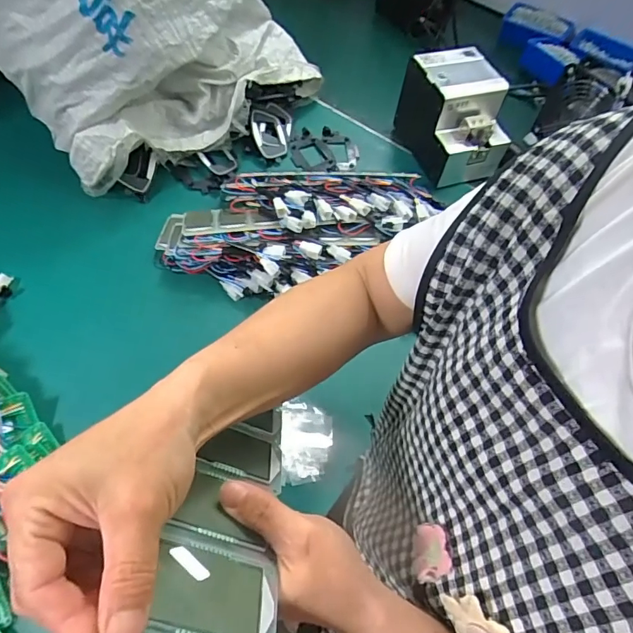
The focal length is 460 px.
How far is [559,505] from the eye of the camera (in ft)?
0.714

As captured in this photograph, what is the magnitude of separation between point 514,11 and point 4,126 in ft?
3.691

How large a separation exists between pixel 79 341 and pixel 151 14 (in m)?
0.466

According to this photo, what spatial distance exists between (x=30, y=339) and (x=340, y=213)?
0.464 meters

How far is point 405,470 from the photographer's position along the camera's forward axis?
364 mm

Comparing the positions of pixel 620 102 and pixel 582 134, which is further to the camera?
pixel 620 102

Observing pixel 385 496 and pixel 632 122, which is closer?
pixel 632 122

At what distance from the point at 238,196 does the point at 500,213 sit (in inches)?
20.37

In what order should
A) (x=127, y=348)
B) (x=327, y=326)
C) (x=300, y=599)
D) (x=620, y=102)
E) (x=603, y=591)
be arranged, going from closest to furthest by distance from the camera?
(x=603, y=591), (x=300, y=599), (x=327, y=326), (x=127, y=348), (x=620, y=102)

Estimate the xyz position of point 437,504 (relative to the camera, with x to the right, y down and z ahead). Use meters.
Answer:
(0.083, 0.129, 0.312)

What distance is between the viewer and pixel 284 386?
0.973 ft

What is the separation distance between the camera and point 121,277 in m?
0.688

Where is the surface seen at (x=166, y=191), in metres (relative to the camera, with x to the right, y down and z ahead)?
(-0.252, -0.209, 0.764)

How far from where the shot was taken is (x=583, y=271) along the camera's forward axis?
0.759 feet

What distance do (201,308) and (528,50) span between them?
0.893 m

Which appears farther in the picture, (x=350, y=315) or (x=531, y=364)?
(x=350, y=315)

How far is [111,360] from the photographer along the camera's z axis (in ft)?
2.080

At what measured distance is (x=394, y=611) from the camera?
25.2 cm

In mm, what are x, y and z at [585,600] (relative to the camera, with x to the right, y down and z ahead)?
(119, 126, 202)

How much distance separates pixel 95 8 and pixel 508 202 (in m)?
0.634

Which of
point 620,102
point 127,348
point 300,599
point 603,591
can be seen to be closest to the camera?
point 603,591

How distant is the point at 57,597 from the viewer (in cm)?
18.0

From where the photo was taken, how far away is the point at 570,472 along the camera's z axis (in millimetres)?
218
